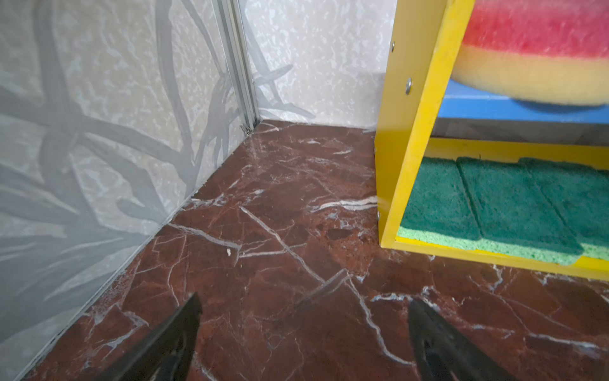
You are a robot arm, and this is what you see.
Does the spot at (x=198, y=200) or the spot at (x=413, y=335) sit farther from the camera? the spot at (x=198, y=200)
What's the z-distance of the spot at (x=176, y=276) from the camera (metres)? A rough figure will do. 0.22 m
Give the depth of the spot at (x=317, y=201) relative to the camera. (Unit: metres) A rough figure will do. 0.28 m
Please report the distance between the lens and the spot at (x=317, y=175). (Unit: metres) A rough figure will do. 0.31 m
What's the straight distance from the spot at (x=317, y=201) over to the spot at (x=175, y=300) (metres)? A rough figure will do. 0.18 m
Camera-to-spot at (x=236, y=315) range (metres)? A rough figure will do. 0.19 m
